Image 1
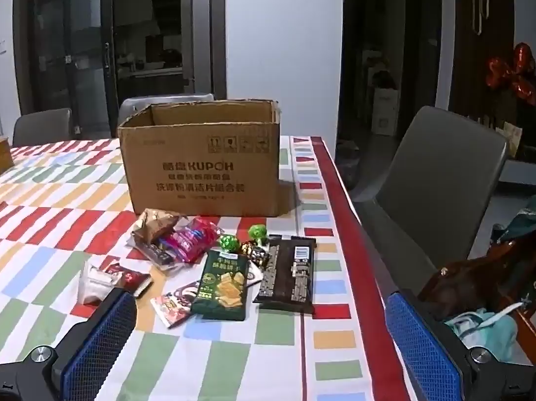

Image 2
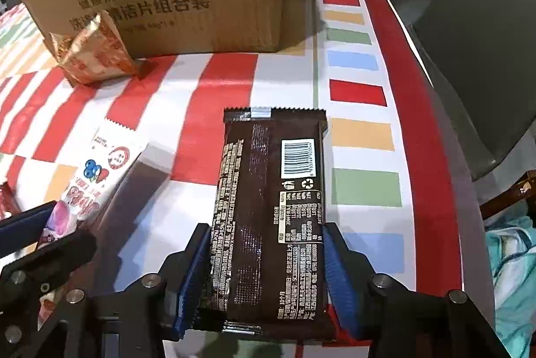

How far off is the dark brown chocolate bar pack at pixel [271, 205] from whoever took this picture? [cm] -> 12.0 cm
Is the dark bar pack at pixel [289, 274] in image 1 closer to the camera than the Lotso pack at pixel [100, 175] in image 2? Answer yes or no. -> no
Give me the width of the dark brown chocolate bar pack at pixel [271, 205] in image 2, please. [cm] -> 5.0 cm
